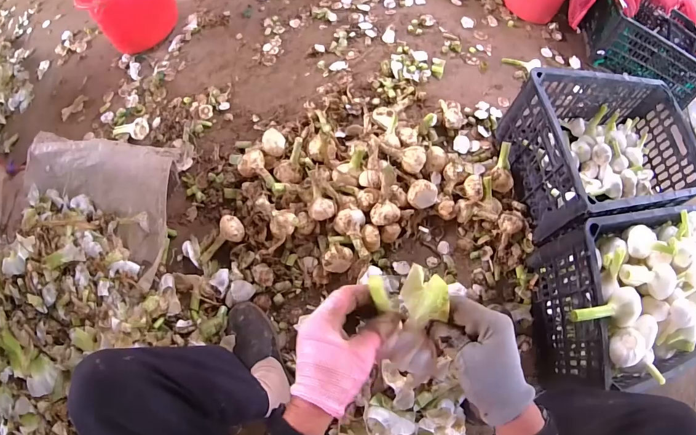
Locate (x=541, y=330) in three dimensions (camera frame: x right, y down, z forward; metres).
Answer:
(0.393, 0.237, 0.679)

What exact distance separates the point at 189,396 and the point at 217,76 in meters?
0.811

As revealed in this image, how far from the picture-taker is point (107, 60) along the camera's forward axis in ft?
3.126

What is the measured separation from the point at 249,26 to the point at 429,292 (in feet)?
3.156

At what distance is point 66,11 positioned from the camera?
1.058 m

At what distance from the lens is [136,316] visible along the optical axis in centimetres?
61.3

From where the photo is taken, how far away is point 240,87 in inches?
34.79

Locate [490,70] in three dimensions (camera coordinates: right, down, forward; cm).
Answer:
(38.3, -39.7, 91.4)

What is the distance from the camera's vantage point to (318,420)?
0.291m

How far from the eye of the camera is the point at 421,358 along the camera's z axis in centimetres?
33.3

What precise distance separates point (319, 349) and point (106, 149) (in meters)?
0.749

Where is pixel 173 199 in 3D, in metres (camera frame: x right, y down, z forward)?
(-0.391, -0.037, 0.781)

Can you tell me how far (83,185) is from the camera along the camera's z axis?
73.3 centimetres

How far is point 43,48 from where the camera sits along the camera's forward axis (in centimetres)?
98.9

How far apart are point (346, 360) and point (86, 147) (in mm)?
839

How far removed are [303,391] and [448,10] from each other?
110.0 centimetres

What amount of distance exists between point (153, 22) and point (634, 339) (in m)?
1.301

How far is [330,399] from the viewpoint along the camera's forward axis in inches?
11.32
